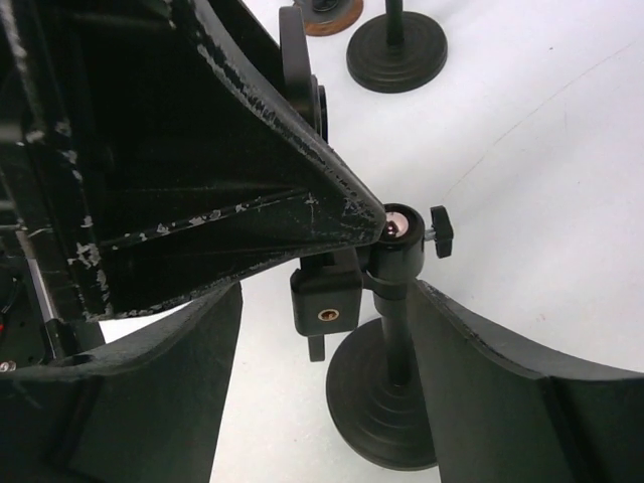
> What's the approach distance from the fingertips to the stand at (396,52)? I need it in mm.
352mm along the approach axis.
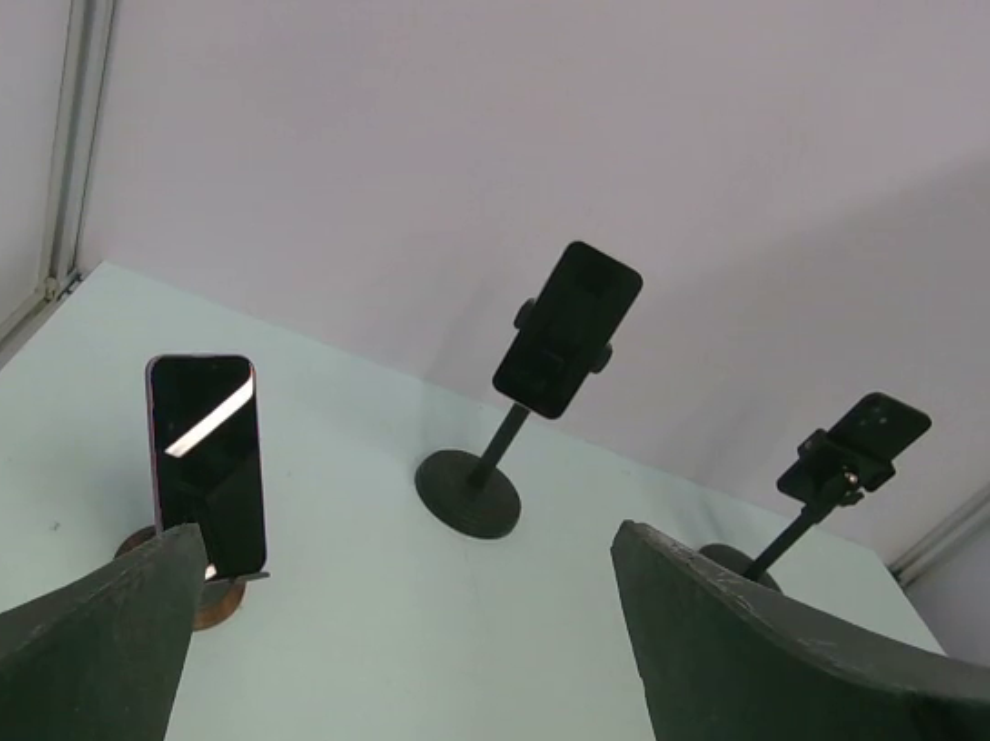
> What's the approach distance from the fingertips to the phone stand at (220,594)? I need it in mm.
152mm along the approach axis.
